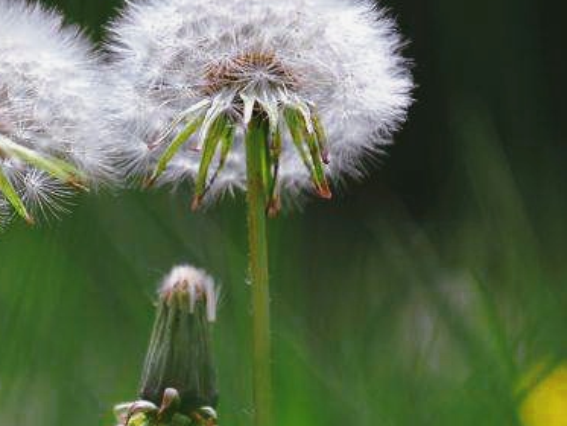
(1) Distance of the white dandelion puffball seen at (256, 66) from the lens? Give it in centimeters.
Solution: 35.3
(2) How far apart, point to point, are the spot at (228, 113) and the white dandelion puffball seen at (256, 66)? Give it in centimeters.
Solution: 0.9
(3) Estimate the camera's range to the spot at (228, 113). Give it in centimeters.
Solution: 35.1
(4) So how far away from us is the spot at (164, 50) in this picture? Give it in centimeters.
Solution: 36.6
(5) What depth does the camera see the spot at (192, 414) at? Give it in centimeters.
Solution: 34.1
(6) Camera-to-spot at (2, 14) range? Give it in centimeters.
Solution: 36.4
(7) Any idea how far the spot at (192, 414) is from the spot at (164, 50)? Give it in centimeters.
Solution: 6.2
